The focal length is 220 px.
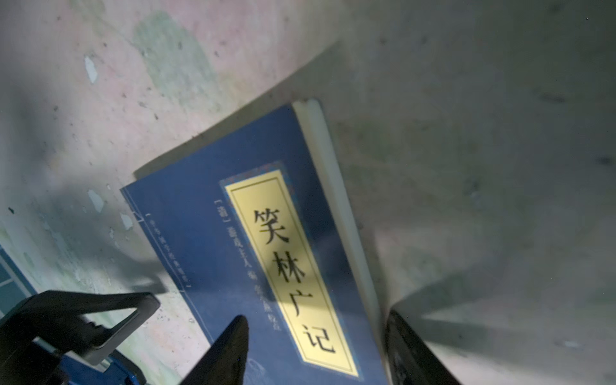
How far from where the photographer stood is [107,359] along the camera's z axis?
0.318 m

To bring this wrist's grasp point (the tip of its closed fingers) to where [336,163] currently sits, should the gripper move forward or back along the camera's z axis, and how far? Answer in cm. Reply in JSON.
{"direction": "back", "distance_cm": 1.8}

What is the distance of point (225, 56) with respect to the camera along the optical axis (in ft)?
0.266

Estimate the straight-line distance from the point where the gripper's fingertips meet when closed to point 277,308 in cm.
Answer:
1.7

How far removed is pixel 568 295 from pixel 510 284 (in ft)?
0.046

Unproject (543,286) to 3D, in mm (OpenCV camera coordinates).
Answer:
(70, 24, 66)

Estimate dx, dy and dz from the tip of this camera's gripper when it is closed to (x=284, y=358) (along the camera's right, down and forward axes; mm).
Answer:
(-14, 28, 21)

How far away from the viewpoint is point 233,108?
0.289 ft

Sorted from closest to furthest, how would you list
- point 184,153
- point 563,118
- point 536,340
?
1. point 563,118
2. point 536,340
3. point 184,153

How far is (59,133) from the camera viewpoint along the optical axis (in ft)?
0.504

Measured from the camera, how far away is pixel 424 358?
0.222ft

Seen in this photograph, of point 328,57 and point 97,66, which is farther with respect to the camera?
point 97,66

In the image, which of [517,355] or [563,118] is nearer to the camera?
[563,118]

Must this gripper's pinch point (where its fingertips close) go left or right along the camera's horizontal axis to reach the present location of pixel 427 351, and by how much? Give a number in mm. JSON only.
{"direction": "right", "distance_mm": 38}

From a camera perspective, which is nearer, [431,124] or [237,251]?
[431,124]

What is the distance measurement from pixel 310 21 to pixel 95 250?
0.274 metres

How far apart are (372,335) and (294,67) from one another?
9.4 cm

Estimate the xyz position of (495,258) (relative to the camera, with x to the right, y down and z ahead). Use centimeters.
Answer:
(5.8, 1.7, 6.8)

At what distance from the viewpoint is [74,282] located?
0.936 ft

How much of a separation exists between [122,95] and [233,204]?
89 millimetres

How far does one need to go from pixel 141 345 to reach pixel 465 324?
347 millimetres

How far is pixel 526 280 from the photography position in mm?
67

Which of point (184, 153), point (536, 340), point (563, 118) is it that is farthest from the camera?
point (184, 153)

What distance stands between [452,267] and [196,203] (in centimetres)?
10.5

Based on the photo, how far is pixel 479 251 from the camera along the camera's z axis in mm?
70

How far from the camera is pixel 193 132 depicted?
0.102 meters

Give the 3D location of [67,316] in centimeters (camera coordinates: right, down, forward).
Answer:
(-16.2, 7.0, 14.2)
